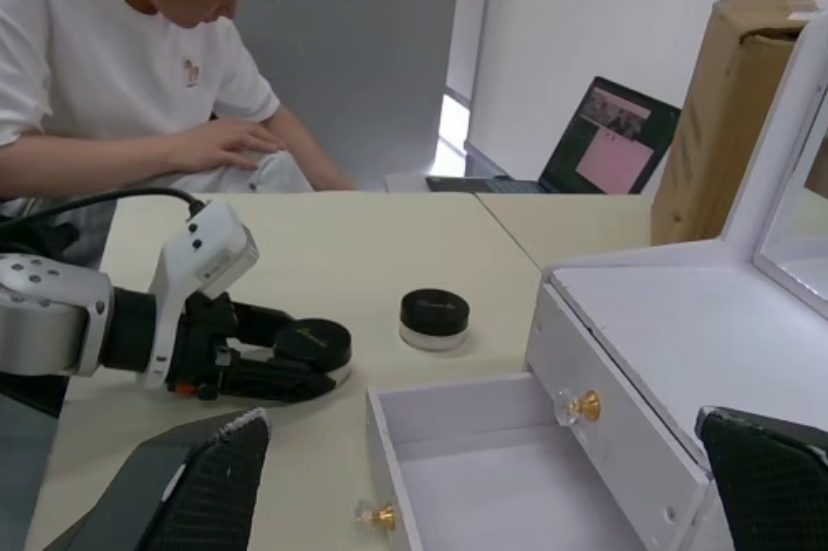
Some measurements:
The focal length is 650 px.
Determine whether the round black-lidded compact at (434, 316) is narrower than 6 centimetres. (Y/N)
Y
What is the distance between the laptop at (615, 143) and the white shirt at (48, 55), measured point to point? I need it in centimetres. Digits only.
83.9
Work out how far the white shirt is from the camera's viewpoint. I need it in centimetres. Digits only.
82.3
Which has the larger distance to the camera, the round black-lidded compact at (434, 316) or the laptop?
laptop
